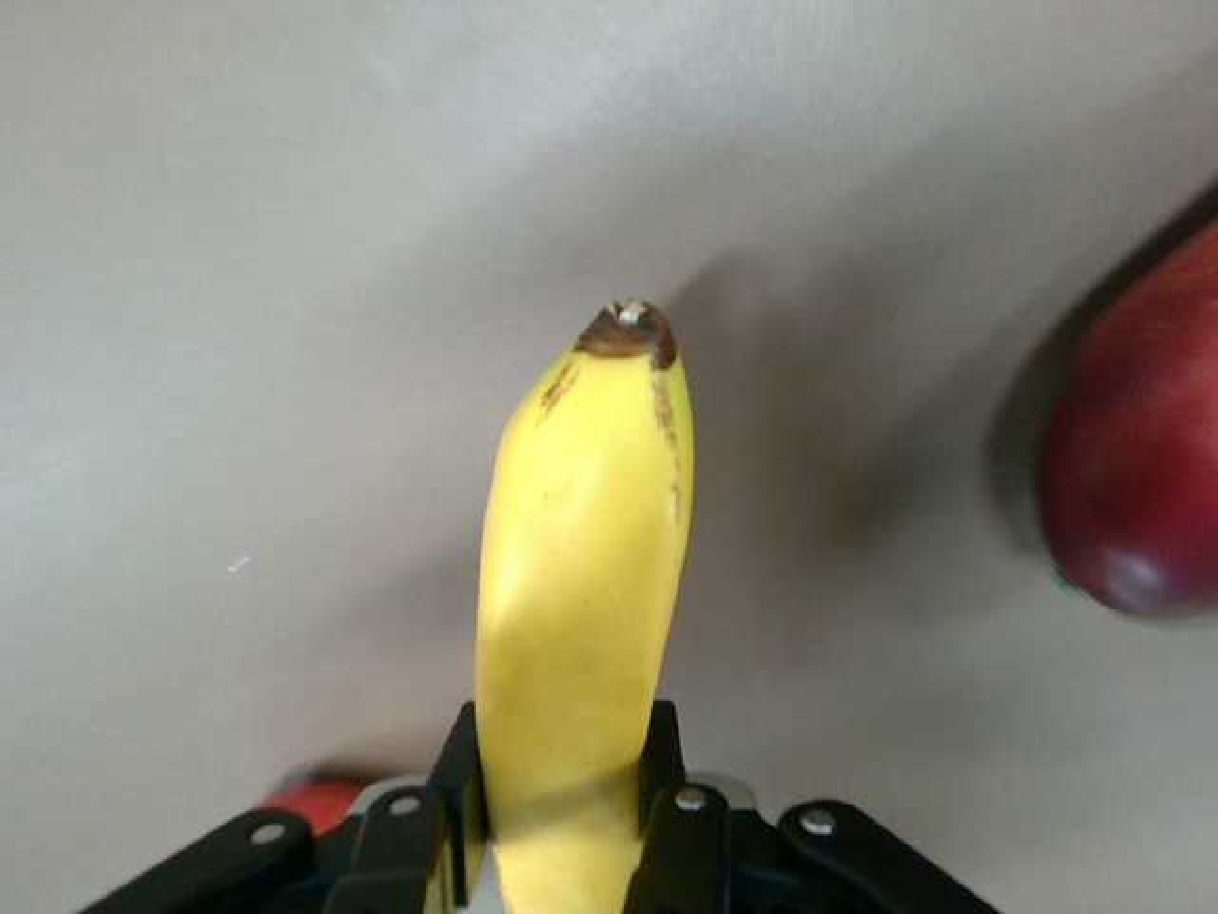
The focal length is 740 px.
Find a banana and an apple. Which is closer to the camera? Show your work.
Banana: pixel (585, 534), depth: about 11.8 cm
Apple: pixel (1127, 476), depth: about 14.4 cm
Depths: 11.8 < 14.4
Closer to the camera: banana
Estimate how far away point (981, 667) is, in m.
0.220
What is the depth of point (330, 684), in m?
0.247
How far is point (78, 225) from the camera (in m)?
0.190
